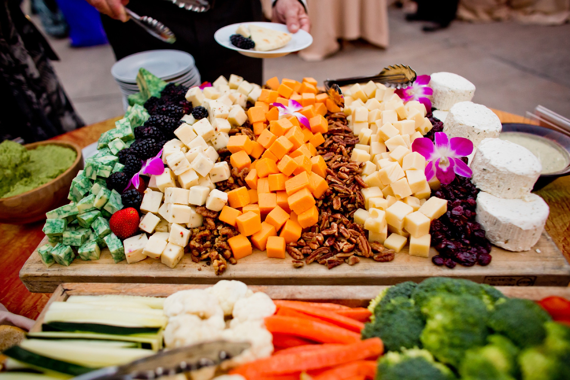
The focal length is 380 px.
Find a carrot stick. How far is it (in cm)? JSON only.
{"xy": [310, 359], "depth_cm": 29.9}
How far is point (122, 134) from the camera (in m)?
0.474
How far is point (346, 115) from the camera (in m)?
0.543
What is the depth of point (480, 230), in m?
0.395
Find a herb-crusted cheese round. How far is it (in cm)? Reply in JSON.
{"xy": [512, 220], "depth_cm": 37.5}
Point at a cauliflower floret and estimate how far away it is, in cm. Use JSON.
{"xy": [192, 330], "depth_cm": 30.5}
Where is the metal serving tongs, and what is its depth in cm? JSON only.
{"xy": [382, 77], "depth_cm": 55.3}
